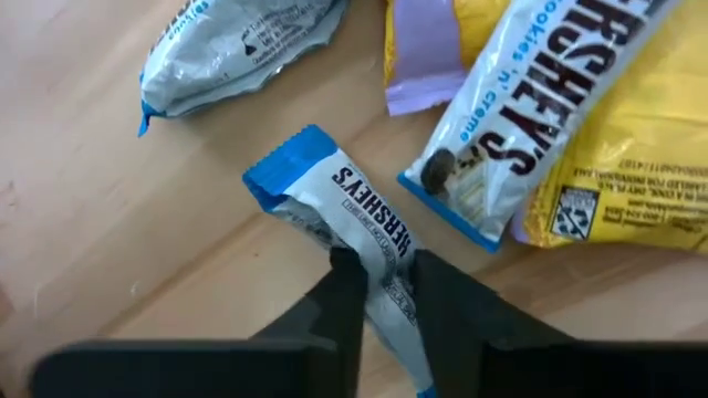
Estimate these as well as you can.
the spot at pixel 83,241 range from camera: 14.4 cm
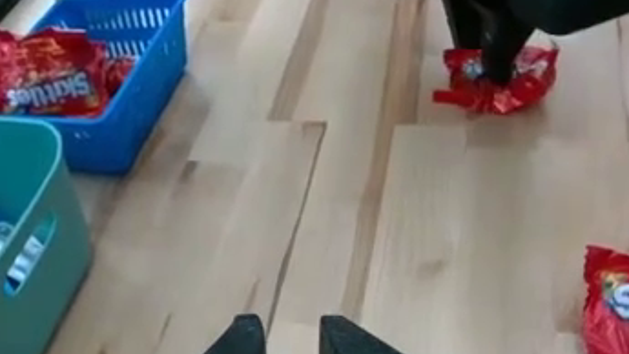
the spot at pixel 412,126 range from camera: 39.1 cm
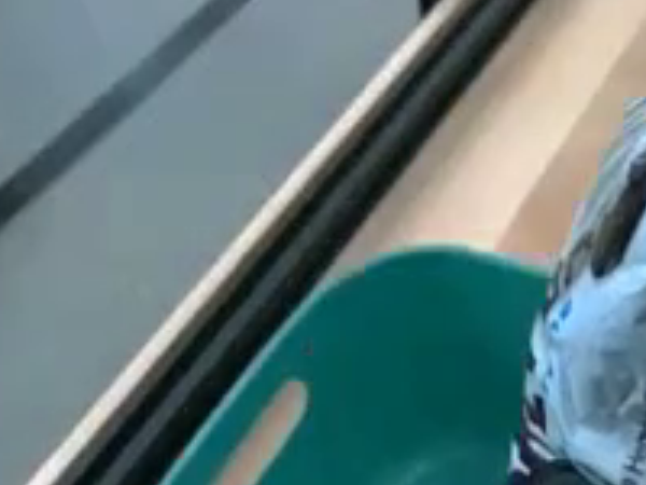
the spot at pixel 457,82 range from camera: 45.5 cm
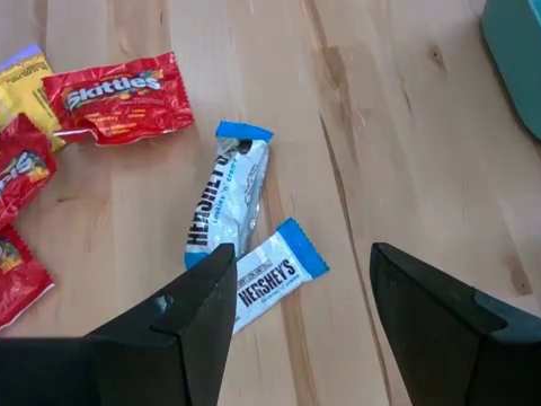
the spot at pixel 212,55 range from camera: 24.6 cm
